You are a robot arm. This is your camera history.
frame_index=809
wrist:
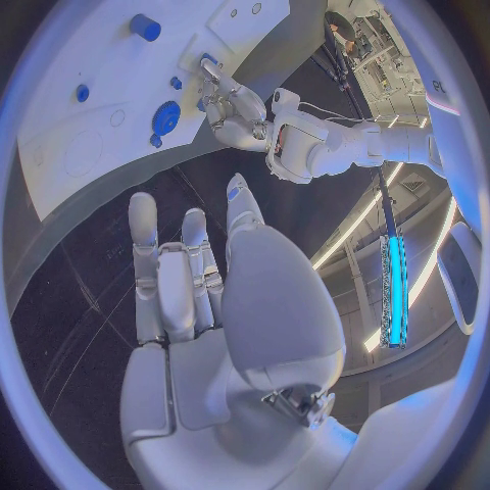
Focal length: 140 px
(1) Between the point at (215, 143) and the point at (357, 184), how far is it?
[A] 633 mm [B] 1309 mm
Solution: [B]
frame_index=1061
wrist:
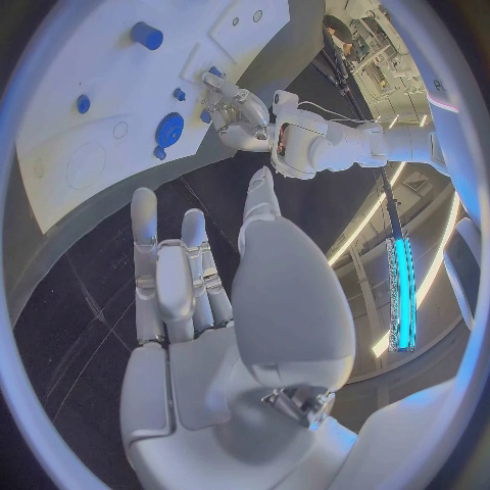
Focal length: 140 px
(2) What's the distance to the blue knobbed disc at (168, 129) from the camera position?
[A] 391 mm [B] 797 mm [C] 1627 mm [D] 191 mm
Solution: [D]
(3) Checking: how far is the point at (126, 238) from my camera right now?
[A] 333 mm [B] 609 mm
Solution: [B]
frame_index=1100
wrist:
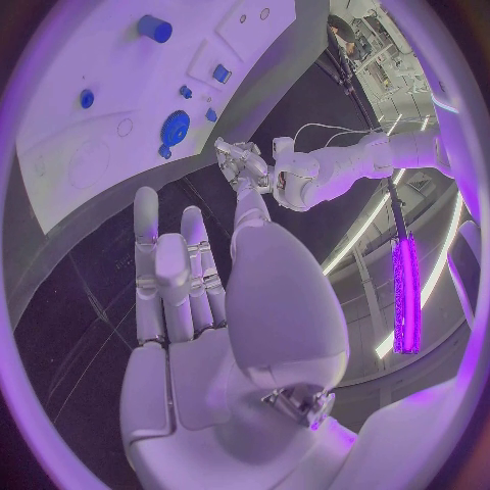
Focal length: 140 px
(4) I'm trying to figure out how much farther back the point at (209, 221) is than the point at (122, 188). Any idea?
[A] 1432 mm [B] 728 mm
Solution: [B]
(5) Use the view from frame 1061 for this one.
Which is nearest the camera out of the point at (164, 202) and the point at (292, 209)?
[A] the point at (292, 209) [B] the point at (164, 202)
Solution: [B]
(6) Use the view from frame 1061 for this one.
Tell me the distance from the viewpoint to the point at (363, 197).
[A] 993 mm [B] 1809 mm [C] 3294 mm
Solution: [A]
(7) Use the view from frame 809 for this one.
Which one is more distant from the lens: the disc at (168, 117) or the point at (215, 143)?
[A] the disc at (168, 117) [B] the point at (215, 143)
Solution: [B]
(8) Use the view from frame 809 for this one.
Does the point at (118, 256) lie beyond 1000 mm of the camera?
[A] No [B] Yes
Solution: [A]
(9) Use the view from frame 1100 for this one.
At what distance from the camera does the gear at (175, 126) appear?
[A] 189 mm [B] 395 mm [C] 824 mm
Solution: [A]
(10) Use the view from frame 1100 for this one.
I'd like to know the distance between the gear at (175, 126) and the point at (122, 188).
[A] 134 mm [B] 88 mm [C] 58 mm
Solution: [A]
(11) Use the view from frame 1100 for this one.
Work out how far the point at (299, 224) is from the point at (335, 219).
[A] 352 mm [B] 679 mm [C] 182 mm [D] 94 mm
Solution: [A]
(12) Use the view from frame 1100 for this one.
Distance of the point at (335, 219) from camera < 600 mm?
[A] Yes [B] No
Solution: [B]
